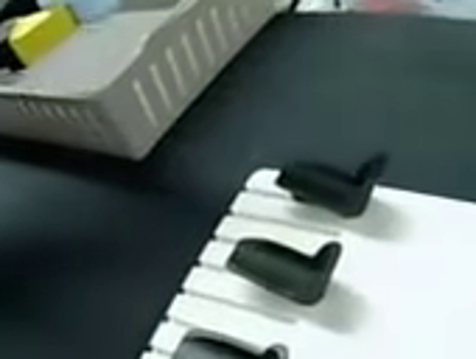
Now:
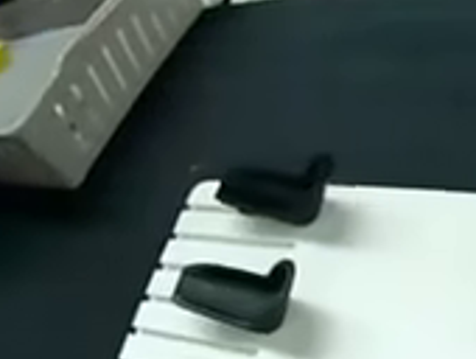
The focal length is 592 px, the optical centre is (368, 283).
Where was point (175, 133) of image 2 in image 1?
[239, 121]
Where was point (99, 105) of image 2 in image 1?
[172, 87]
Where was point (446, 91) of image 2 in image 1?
out of view
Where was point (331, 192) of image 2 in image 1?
[378, 191]
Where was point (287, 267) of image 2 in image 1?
[333, 249]
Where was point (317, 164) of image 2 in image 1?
[371, 164]
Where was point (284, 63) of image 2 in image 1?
[347, 73]
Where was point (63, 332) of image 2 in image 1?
[114, 285]
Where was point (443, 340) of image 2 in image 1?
[461, 330]
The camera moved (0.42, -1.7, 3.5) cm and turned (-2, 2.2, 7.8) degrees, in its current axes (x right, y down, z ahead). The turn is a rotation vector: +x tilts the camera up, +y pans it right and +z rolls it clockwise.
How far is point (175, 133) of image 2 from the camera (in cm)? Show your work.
Match in image 1: (239, 121)
Lens distortion: too large to triangulate
Depth: about 38.8 cm
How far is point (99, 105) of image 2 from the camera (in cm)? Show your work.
Match in image 1: (172, 87)
Lens distortion: too large to triangulate
Depth: about 38.7 cm
